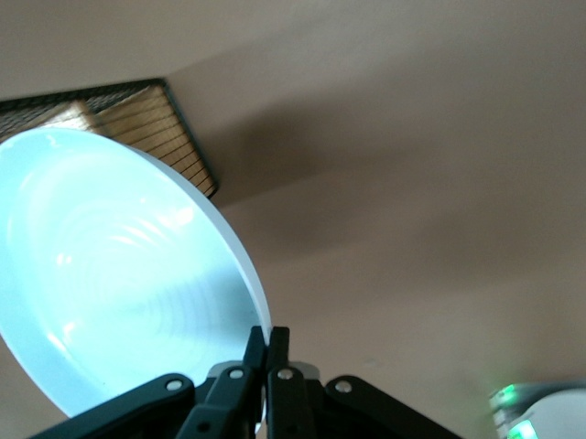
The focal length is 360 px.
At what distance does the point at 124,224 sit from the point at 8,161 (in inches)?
2.04

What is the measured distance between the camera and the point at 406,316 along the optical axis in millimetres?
548

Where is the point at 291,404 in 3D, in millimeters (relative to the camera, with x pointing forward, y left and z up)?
(98, 1, -51)

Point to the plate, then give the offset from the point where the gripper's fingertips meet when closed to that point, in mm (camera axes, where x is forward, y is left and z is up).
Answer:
(119, 273), offset (10, 76, 34)

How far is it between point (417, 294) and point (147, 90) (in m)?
0.460

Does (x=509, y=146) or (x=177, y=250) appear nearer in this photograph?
(x=177, y=250)

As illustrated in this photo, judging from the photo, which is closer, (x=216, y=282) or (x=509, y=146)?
(x=216, y=282)

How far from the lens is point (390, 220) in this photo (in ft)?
1.578

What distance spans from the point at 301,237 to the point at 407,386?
0.340 meters

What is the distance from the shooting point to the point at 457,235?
47.5 cm

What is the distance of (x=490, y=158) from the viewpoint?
42.4 centimetres

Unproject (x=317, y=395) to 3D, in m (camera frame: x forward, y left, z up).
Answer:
(0.113, -0.007, -0.056)

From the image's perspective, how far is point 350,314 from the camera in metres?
0.564

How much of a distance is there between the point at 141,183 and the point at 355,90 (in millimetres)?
330

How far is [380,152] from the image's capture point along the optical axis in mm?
442

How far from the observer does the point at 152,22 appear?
0.417 m

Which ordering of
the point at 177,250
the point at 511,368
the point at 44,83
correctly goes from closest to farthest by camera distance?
the point at 177,250, the point at 44,83, the point at 511,368

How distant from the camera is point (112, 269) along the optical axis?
174 millimetres
